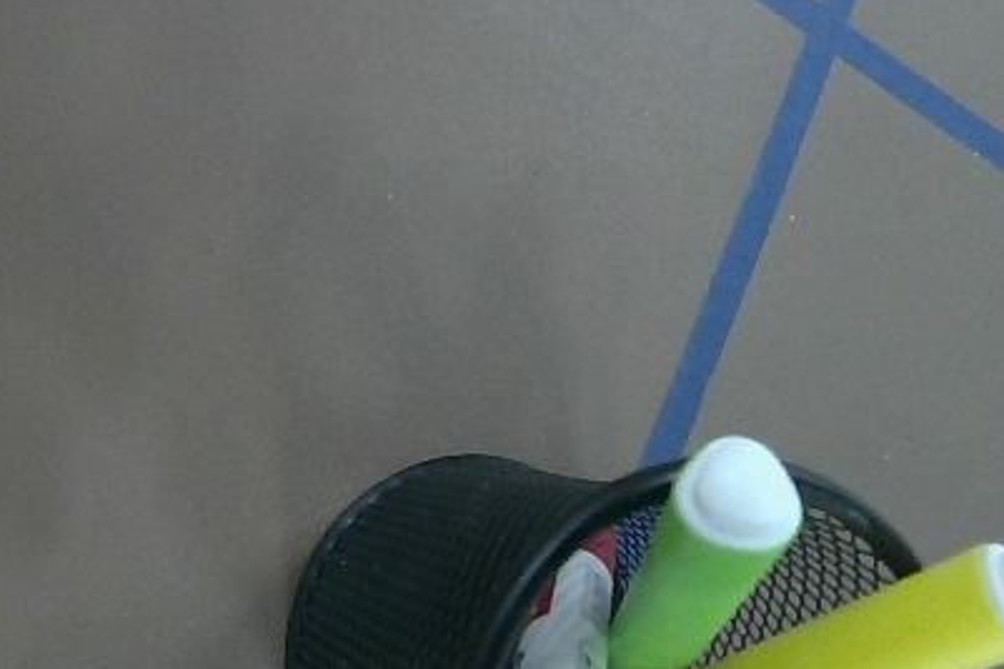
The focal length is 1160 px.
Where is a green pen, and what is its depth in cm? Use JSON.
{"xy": [734, 514], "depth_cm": 14.9}
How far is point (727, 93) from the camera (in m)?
0.29
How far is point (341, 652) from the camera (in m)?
0.22
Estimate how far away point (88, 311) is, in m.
0.23
